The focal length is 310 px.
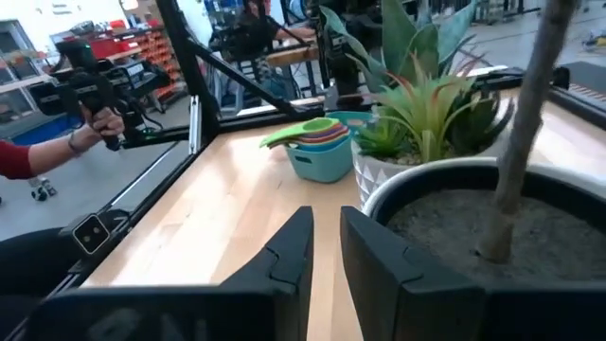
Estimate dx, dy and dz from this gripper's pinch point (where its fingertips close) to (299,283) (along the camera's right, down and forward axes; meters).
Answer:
(-0.011, 0.003, -0.051)

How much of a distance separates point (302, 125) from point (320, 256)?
23.8 centimetres

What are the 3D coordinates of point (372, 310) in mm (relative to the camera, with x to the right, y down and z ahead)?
(18, 35, 75)

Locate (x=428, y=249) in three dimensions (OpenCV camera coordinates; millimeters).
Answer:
(70, 44, 168)

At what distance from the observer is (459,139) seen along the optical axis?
0.760 ft

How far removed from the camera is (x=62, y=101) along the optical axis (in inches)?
24.57

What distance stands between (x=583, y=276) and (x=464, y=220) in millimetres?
56

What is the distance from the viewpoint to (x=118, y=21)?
3703 millimetres

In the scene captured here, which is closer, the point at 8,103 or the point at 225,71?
the point at 225,71

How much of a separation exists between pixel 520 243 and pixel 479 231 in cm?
2.0

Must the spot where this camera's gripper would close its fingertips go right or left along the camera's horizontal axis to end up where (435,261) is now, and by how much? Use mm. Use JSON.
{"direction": "right", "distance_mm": 18}

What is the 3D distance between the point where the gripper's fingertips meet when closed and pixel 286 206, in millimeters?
333

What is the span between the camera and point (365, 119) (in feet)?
1.780

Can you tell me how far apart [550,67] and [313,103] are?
680 millimetres

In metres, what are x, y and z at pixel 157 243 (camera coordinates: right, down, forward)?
(-0.200, 0.102, 0.420)

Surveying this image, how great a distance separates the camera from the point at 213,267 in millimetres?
351

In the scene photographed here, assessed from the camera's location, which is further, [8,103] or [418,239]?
[8,103]

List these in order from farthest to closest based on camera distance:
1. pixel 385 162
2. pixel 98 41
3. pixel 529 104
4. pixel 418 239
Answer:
pixel 98 41
pixel 385 162
pixel 418 239
pixel 529 104

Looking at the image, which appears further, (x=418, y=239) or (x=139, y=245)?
(x=139, y=245)

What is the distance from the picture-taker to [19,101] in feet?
8.773

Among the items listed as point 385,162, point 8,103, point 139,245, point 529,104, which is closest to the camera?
point 529,104

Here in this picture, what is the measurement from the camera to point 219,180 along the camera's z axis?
0.560m

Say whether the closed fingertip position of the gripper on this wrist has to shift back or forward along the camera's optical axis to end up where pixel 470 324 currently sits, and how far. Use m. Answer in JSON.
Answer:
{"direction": "back", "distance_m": 0.070}

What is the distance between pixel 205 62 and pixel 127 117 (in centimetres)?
26.3

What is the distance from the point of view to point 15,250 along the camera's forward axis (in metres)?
0.572

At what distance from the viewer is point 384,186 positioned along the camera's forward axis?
7.43 inches

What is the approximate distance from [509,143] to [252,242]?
1.009 feet
